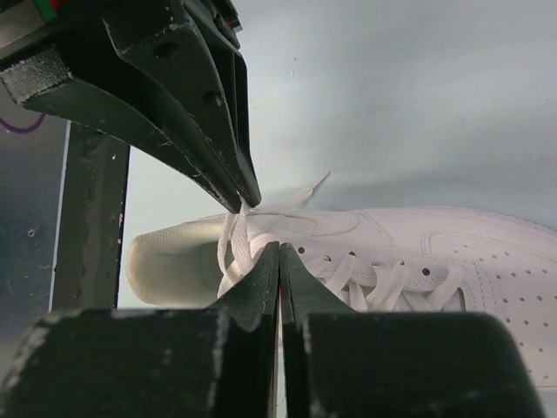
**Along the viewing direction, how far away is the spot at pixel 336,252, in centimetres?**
~17.8 centimetres

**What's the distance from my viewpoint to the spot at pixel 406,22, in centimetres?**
~26.2 centimetres

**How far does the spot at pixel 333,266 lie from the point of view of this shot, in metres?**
~0.173 metres

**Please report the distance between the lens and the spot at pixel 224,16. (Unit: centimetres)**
~16.0 centimetres

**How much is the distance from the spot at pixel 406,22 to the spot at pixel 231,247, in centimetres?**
~22.1 centimetres

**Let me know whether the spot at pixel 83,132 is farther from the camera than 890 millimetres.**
No

